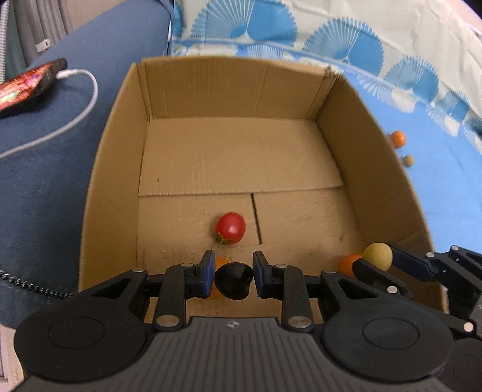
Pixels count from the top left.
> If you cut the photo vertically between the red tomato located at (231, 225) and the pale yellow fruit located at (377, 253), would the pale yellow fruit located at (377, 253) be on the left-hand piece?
no
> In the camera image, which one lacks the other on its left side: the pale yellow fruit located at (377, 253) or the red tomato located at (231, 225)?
the red tomato
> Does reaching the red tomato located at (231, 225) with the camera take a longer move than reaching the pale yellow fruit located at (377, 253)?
yes
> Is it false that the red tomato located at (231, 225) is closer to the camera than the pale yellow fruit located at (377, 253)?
yes
